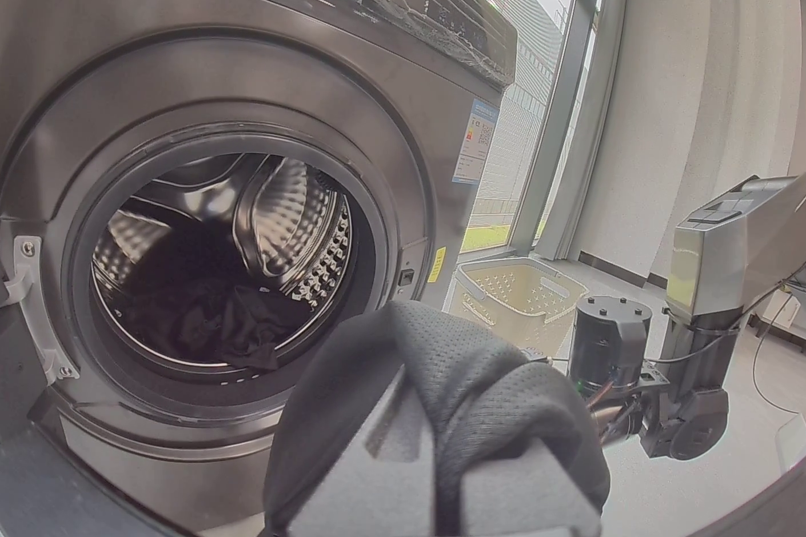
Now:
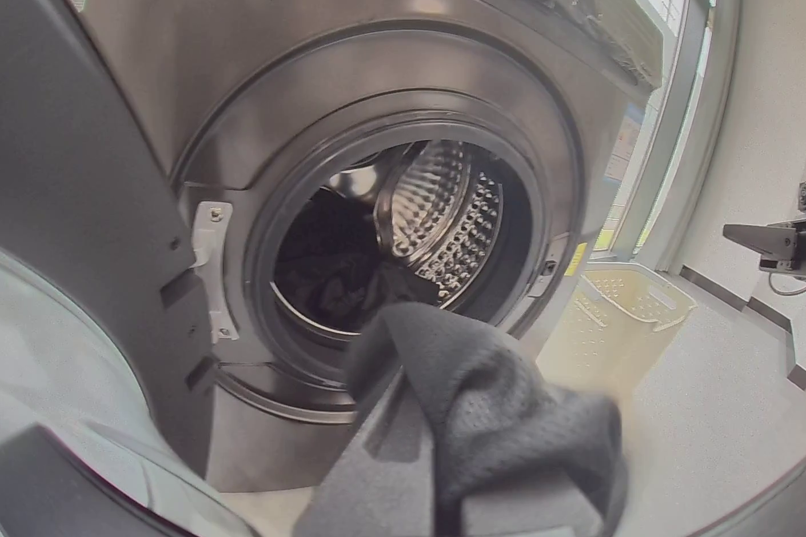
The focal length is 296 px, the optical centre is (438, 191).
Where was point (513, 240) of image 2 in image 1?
[363, 252]
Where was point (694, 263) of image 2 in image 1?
[592, 249]
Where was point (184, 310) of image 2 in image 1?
[7, 347]
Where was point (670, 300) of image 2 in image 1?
[562, 289]
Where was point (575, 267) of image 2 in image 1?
[439, 273]
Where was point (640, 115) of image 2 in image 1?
[492, 112]
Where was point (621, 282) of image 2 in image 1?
[513, 277]
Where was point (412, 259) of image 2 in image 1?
[286, 278]
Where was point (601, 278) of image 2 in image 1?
[490, 276]
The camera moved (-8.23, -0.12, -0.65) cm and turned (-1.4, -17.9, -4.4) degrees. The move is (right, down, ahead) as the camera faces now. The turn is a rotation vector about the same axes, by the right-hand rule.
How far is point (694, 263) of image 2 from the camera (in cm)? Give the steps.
Match in image 1: (592, 249)
Lens distortion: too large to triangulate
Depth by eye: about 168.2 cm
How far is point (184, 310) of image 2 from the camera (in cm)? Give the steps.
Match in image 1: (7, 347)
Lens distortion: too large to triangulate
Depth by eye: about 13.5 cm
